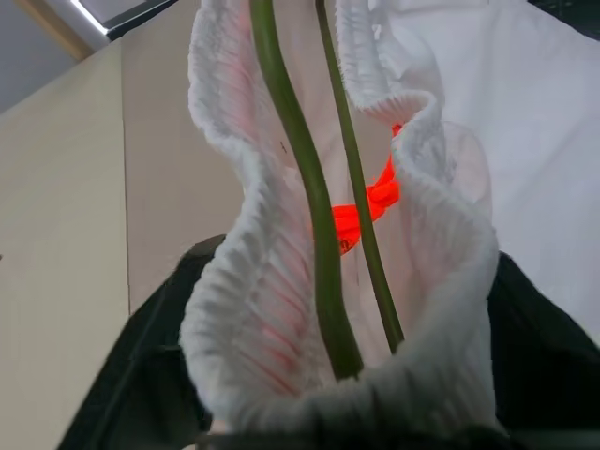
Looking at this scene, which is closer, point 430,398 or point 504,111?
point 430,398

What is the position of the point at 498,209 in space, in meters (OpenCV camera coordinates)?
(0.118, -0.009, 0.216)

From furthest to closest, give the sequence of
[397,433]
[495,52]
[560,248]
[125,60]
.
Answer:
[125,60], [495,52], [560,248], [397,433]

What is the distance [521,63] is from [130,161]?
15.29 inches

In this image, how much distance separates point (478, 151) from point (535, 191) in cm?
4.4

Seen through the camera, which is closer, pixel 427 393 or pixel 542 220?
pixel 427 393

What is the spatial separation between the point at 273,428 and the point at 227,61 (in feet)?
0.257

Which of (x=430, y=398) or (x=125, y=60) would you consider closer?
(x=430, y=398)

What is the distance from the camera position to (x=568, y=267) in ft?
0.622

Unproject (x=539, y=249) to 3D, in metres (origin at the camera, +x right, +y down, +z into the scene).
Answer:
(0.131, 0.014, 0.198)

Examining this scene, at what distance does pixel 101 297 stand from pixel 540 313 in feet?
1.169

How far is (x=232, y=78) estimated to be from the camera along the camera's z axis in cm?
8.6

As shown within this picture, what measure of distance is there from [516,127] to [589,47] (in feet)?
0.241

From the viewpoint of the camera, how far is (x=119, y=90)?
0.526 m

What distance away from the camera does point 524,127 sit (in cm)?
23.4

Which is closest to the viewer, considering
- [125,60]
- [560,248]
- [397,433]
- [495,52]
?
[397,433]

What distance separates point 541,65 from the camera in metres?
0.253

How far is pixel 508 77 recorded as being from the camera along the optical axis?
25.9cm

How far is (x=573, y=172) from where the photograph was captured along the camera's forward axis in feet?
0.684

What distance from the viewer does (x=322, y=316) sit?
0.232 feet

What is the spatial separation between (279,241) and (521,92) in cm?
25.7

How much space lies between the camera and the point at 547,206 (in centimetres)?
20.6

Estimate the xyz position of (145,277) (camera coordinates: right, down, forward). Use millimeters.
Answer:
(-134, 47, 326)
